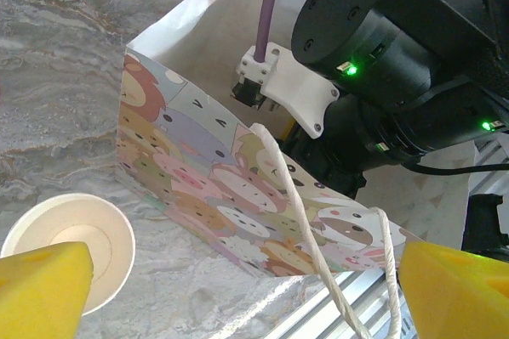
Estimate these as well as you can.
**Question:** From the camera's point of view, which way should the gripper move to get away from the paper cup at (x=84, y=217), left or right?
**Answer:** Right

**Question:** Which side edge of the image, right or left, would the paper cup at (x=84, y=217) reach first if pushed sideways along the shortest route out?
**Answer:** Left

